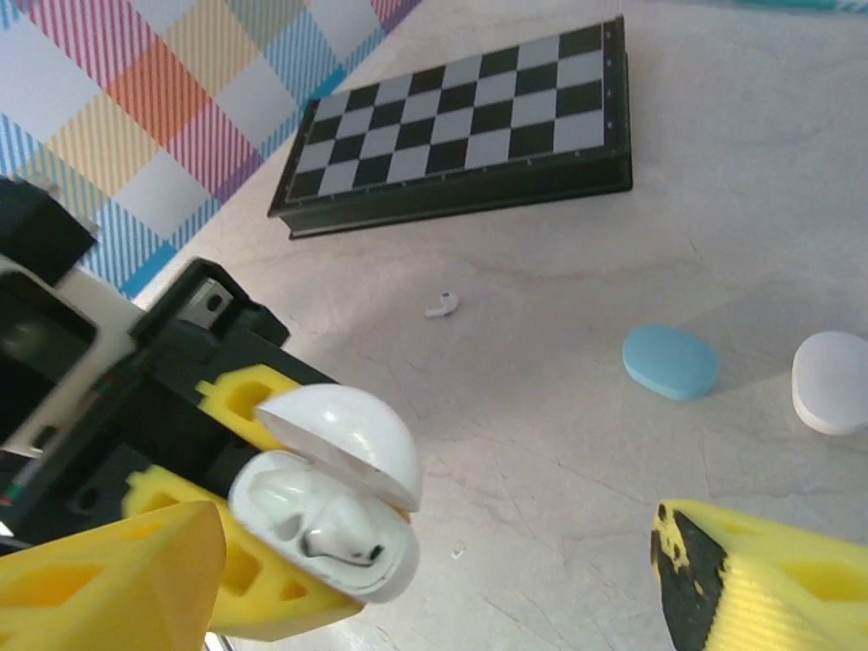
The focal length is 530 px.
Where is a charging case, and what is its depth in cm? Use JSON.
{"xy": [350, 444], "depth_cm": 11.4}
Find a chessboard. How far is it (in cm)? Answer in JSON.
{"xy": [517, 125], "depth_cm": 47.9}
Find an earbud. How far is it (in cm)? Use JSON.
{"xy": [342, 535], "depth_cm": 11.8}
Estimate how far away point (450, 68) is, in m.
0.560
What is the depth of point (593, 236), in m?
0.441
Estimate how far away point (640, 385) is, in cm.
36.7
